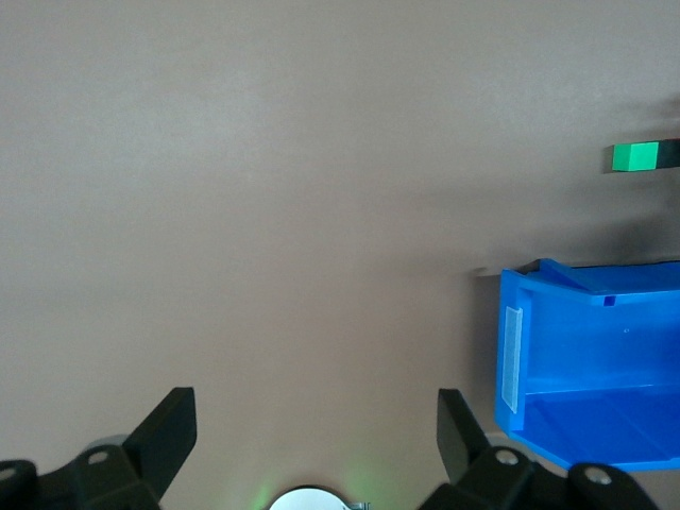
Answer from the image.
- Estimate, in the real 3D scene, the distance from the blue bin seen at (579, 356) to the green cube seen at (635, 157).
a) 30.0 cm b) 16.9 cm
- a)
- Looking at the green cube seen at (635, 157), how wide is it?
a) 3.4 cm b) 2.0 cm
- a)
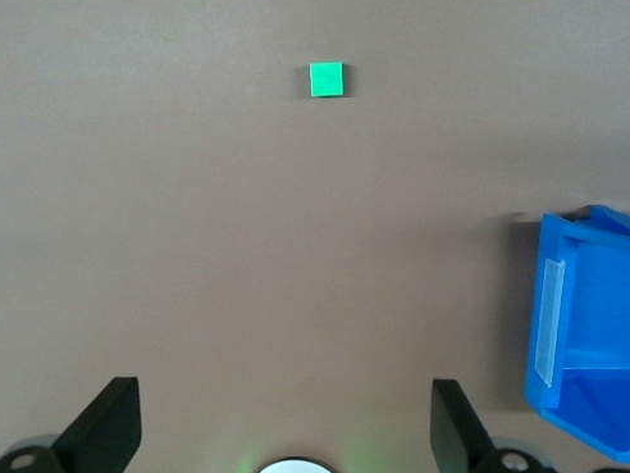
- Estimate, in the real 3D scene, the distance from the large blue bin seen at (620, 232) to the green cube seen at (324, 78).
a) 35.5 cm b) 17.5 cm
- a)
